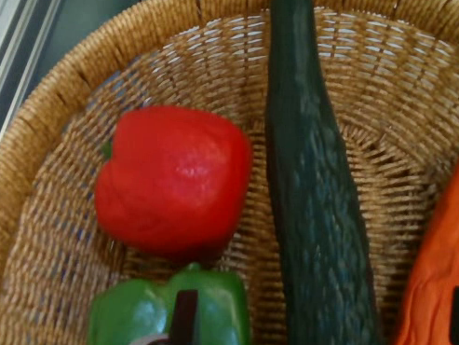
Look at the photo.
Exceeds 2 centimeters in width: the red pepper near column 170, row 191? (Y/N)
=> Y.
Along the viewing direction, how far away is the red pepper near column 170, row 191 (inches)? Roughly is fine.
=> 9 inches.
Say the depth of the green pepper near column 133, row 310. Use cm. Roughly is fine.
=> 21 centimeters.
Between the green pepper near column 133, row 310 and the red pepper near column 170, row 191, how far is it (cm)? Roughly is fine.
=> 5 centimeters.
